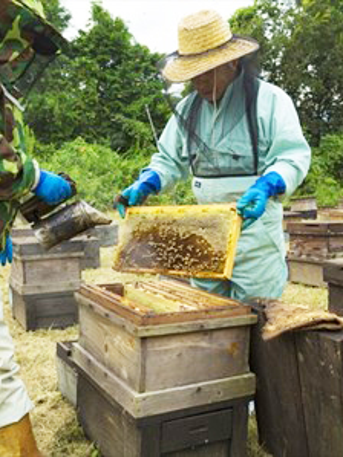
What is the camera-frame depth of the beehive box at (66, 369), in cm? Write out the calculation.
Edge pixels: (71, 340), (72, 406)
Physical size across the view ≈ 39.3 cm
Apparent size = √((72 - 71)² + (406 - 340)²) = 66 px
Focal length ≈ 500 px
Depth = focal length · physical size / apparent size = 500 · 39.3 / 66 = 297.7 cm
